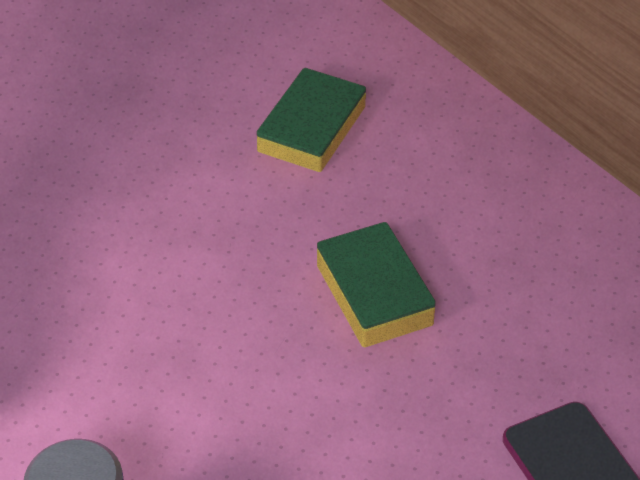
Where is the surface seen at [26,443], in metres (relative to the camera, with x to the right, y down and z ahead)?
(-0.227, 0.158, 1.182)

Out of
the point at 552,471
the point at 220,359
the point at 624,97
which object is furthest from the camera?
the point at 624,97

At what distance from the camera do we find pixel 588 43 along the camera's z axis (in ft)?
4.351

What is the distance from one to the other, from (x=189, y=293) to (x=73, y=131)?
0.764 ft

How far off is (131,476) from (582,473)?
0.342 metres

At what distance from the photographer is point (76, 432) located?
119.0cm

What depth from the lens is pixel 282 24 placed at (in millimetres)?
1533

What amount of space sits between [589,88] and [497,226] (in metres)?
0.148

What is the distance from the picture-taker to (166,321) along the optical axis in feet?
4.157

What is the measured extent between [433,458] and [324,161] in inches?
12.94

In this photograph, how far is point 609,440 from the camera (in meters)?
1.176

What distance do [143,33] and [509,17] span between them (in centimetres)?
37.0

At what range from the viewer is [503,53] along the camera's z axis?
1.433 m

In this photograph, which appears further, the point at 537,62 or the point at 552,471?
the point at 537,62

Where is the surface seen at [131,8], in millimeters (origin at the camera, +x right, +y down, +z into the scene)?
(-191, -235, 1549)

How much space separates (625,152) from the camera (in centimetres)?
135.5

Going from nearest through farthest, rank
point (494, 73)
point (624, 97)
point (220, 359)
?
point (220, 359) → point (624, 97) → point (494, 73)

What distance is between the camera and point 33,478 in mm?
1015

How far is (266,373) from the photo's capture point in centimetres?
123.0

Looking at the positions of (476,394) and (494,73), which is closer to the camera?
(476,394)

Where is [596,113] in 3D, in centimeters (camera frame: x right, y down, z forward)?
(24.7, -11.3, 136.3)

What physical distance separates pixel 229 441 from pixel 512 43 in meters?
0.479

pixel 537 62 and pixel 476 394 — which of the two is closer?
pixel 476 394
